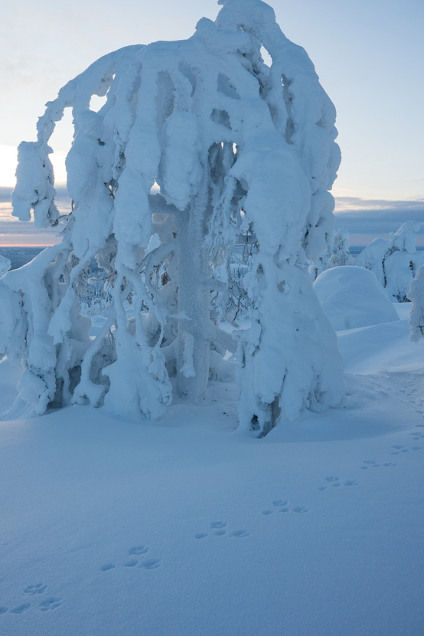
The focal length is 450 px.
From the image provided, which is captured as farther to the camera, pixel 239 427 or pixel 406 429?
pixel 239 427

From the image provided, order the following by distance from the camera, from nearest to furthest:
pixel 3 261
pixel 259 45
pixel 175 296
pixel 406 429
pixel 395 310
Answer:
pixel 406 429, pixel 259 45, pixel 175 296, pixel 395 310, pixel 3 261

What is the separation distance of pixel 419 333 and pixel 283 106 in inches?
166

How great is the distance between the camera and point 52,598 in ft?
8.72

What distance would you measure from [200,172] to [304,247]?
212 cm

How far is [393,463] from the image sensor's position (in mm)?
4235

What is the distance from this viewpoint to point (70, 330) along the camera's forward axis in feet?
26.3

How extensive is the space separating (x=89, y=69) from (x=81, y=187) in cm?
213

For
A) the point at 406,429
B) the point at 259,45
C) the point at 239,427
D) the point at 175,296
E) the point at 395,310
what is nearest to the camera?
the point at 406,429

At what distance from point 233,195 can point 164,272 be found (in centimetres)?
338

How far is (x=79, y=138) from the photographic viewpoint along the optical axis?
7105mm

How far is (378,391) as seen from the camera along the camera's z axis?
7.34m

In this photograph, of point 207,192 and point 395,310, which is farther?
point 395,310

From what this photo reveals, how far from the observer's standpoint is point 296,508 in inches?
137

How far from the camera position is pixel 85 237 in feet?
24.1

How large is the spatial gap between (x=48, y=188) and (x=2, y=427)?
4106 mm

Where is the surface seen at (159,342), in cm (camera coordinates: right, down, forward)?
(-79, 35, 674)

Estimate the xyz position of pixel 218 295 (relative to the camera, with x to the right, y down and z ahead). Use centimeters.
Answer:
(13, -48, 951)

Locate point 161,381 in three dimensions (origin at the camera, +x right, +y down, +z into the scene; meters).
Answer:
(-0.78, 0.96, 6.87)

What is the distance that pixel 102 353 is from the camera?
26.3 ft

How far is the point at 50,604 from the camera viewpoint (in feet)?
8.54

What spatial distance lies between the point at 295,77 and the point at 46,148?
4280 millimetres
